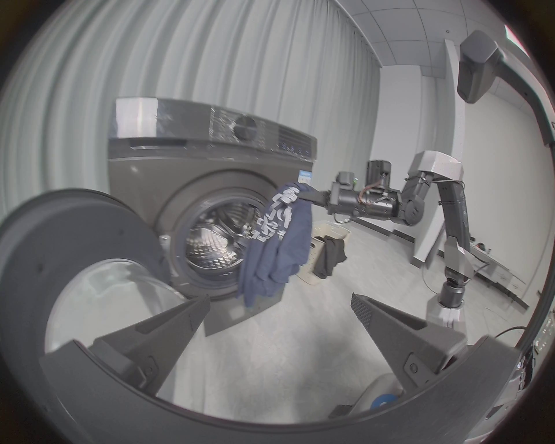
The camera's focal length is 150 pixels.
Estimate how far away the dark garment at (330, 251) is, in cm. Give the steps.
Physical span ~ 22.4 cm
Endpoints: (328, 276), (332, 237)
Span in pixels = sqrt((332 - 328)**2 + (276 - 237)**2) = 39 px
Depth = focal length * physical span / span in pixels = 150 * 22.4 / 39 = 86.2 cm
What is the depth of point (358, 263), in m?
1.289
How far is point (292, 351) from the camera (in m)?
0.533
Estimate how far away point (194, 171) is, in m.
0.298
